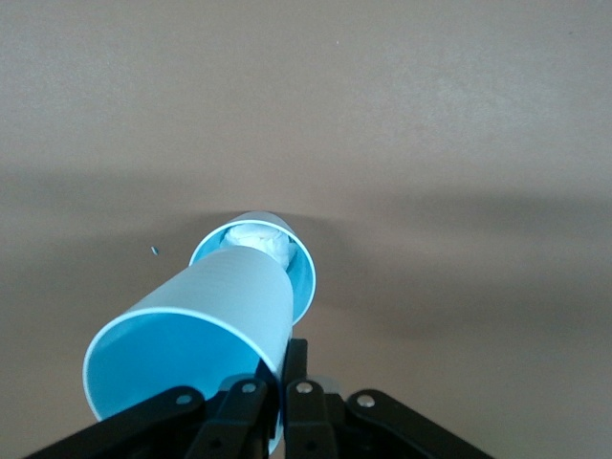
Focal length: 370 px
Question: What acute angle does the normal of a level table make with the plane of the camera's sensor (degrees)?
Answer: About 76°

